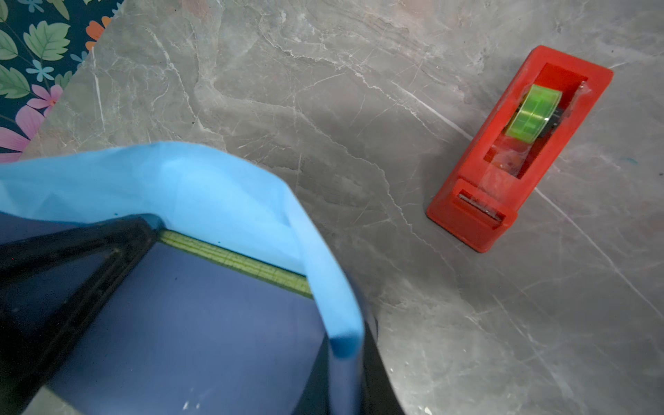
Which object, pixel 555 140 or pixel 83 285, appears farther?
pixel 555 140

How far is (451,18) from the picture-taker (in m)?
0.30

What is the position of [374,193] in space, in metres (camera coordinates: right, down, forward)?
(0.028, -0.007, 0.248)

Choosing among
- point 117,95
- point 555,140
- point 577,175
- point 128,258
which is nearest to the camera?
point 128,258

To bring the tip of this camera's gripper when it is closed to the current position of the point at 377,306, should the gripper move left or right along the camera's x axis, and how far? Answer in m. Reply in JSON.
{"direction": "right", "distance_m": 0.028}

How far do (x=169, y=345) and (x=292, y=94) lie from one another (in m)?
0.28

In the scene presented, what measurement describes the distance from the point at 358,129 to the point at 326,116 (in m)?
0.05

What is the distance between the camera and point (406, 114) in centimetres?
27.0

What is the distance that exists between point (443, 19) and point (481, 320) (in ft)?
1.10

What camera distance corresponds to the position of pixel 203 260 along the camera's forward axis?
0.12 metres

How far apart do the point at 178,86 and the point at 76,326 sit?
0.36m

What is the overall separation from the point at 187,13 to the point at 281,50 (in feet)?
0.74

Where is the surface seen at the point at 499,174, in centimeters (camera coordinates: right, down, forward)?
(11.6, -1.9, 17.9)

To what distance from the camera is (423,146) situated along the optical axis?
254mm

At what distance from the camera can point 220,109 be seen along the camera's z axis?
32.4 cm

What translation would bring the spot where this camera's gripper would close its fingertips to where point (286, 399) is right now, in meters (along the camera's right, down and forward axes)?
(-0.024, 0.023, -0.003)

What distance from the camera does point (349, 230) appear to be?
0.792 ft

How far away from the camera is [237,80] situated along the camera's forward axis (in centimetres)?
33.6

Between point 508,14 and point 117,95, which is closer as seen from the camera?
point 508,14

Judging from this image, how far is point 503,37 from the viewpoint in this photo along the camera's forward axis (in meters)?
0.28

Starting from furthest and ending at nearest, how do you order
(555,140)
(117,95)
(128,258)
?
1. (117,95)
2. (555,140)
3. (128,258)

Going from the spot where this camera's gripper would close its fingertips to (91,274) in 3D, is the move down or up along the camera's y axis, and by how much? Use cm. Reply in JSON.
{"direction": "up", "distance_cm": 1.9}

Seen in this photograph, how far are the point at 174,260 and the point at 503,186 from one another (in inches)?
8.58

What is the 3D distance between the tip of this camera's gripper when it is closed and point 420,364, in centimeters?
14.4

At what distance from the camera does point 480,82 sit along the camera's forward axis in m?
0.27

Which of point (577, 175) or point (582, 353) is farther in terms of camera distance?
point (577, 175)

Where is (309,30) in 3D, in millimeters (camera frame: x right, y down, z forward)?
(-58, -234, 340)
